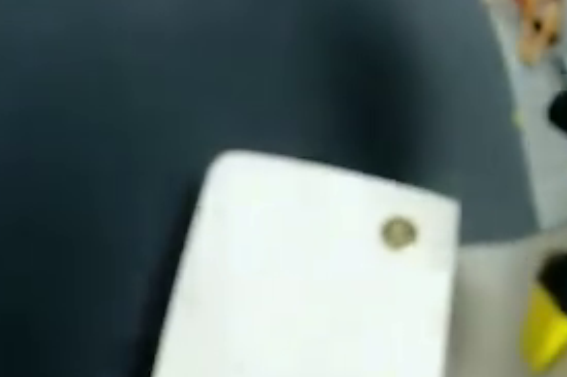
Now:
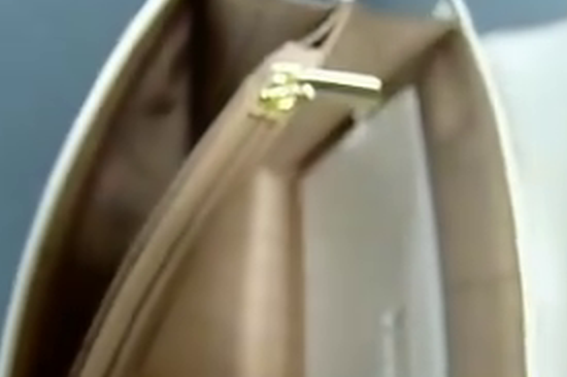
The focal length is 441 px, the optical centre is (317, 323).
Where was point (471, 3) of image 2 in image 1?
hidden
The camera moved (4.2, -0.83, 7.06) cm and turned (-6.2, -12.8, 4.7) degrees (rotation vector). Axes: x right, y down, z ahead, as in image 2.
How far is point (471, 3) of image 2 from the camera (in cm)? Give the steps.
Same point in image 1: hidden, so can't triangulate
Depth ~ 25.2 cm
